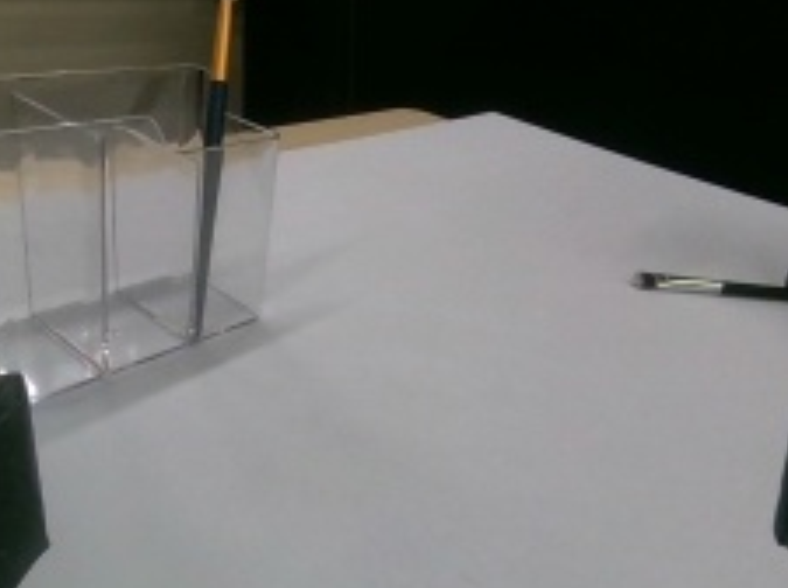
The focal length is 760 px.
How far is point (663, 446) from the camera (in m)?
0.309
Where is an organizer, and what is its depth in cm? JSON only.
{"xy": [68, 176], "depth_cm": 24.7}
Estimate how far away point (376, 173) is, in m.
0.555
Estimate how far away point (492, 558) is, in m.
0.244
